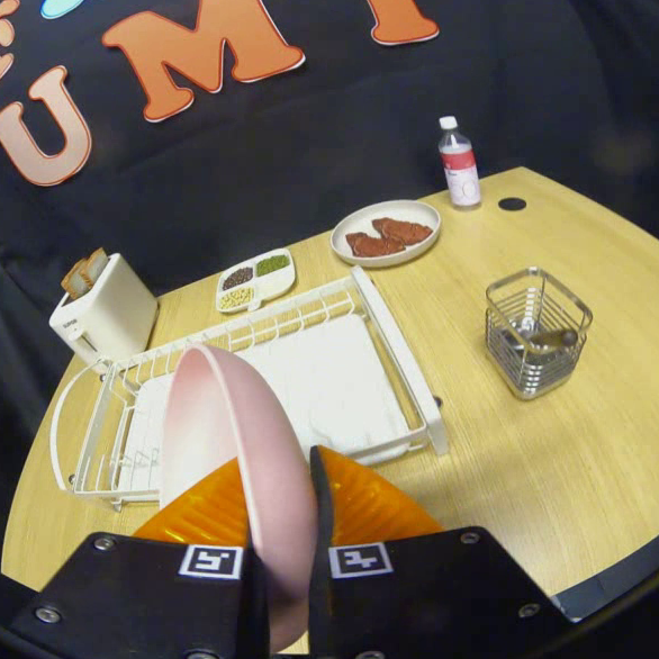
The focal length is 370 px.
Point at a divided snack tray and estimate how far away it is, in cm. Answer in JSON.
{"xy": [254, 281], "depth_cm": 66.9}
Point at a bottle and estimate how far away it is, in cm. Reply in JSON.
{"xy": [458, 162], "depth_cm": 53.5}
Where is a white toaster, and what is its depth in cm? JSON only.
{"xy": [105, 312], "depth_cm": 53.9}
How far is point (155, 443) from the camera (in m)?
0.412
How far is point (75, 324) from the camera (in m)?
0.519
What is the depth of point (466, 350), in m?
0.380
